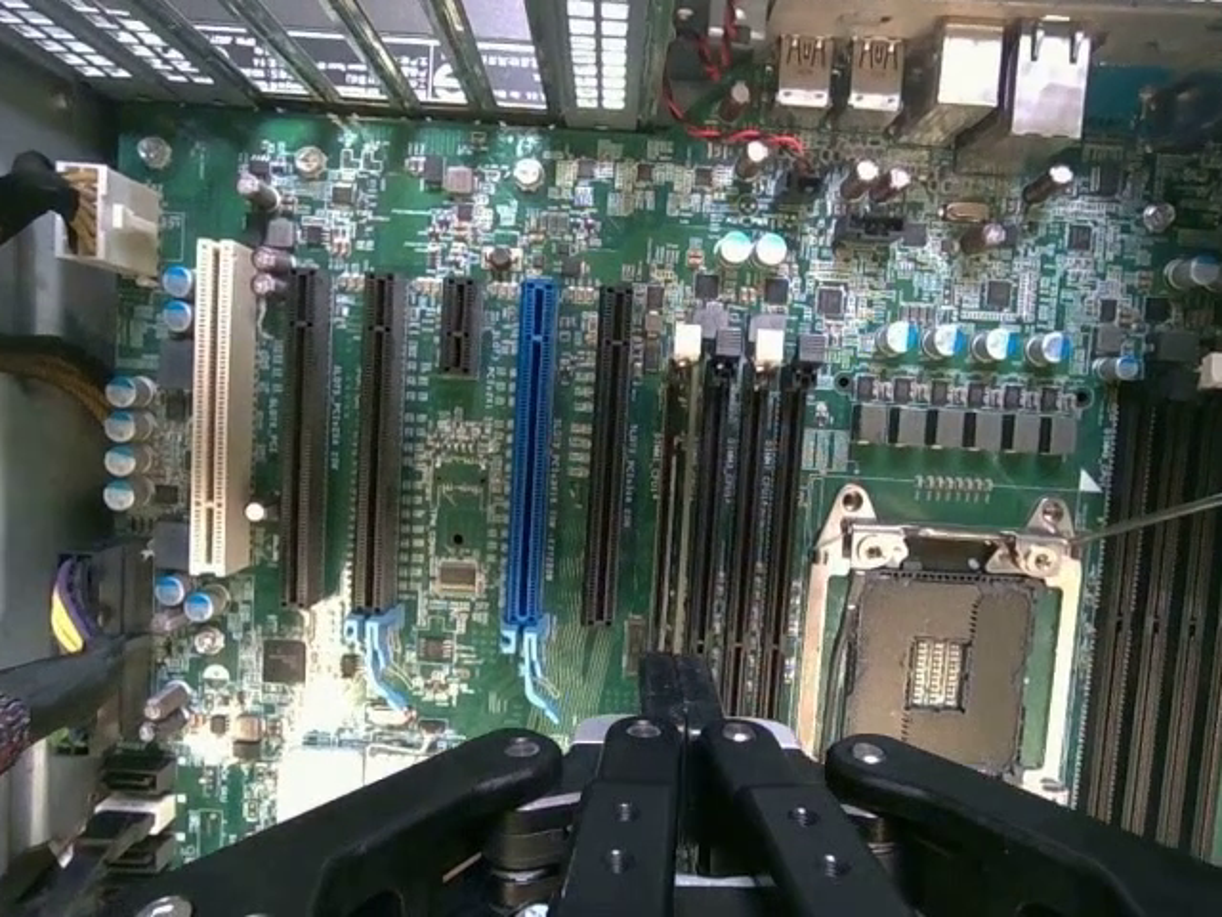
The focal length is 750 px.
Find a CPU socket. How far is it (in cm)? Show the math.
Position in the image: (946, 660)
Edges: (802, 632), (1076, 651)
Size in pixels = √((1076 − 802)² + (651 − 632)²) = 275 px
True size ≈ 7.8 cm
Depth = focal length × true size ÷ size in pixels = 750 × 7.8 ÷ 275 = 21.3 cm
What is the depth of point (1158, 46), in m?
0.176
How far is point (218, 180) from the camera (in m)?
0.197
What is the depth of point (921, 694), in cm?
20.8
